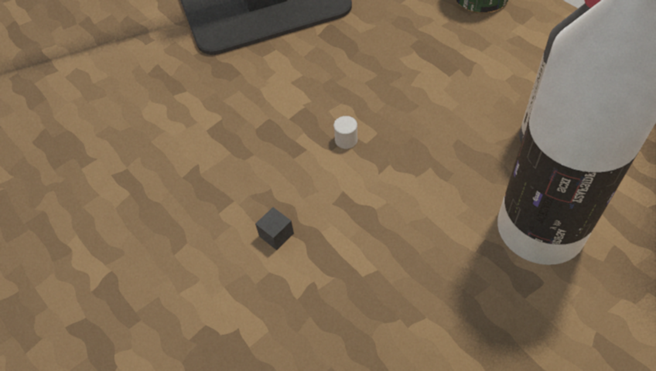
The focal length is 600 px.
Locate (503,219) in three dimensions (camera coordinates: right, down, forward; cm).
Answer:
(17.4, 3.4, 60.0)

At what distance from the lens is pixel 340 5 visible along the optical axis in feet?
2.701

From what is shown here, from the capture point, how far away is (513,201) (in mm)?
562

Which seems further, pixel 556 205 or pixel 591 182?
pixel 556 205

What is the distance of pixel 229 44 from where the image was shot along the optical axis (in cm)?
79.2

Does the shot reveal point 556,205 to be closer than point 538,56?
Yes

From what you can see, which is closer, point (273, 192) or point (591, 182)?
point (591, 182)

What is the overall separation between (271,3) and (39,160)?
0.362 m

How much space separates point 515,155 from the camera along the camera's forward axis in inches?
26.49

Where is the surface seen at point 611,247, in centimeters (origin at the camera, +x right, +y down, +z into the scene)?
(28.2, 6.2, 60.1)

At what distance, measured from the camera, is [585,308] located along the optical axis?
22.33 inches

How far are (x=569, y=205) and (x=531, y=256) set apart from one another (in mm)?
97

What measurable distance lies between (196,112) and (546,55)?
0.405 metres

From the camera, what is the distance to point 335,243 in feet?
2.046

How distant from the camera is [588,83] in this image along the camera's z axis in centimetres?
40.9

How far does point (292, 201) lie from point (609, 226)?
330mm

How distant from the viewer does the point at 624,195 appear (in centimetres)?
63.5
